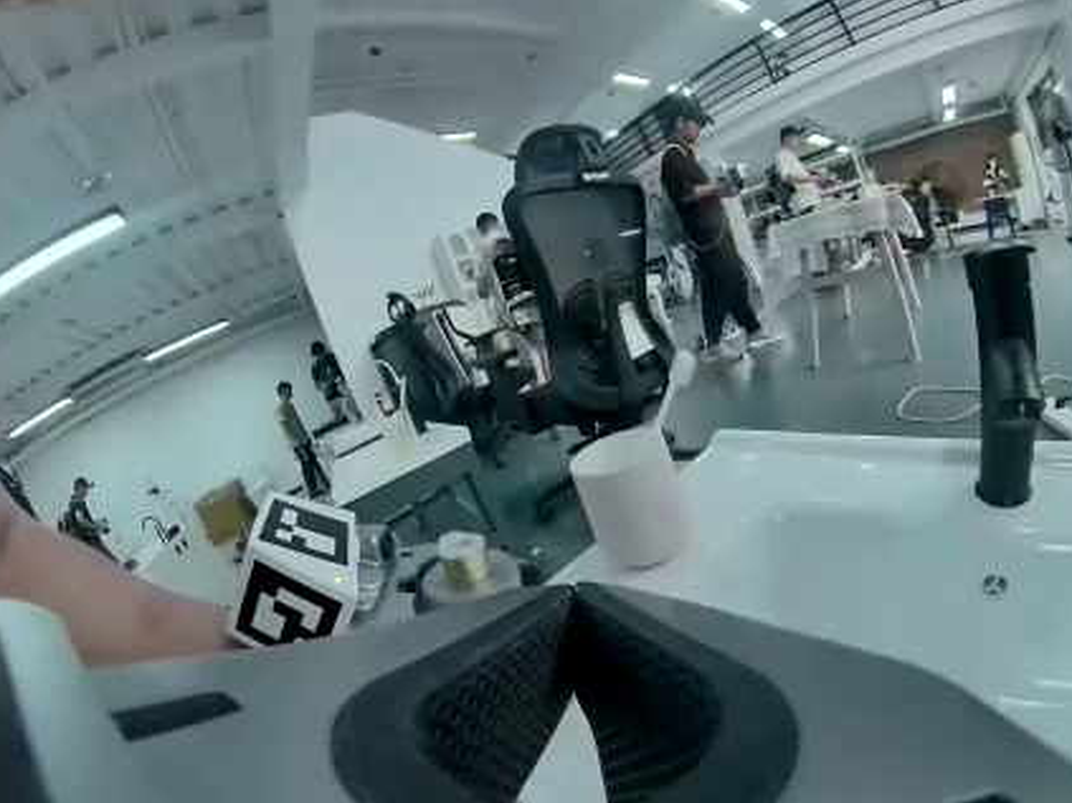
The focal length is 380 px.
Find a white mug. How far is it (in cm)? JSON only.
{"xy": [624, 480], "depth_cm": 28.0}
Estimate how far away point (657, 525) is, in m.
0.286
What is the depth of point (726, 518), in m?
0.329
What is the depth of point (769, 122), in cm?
435.4
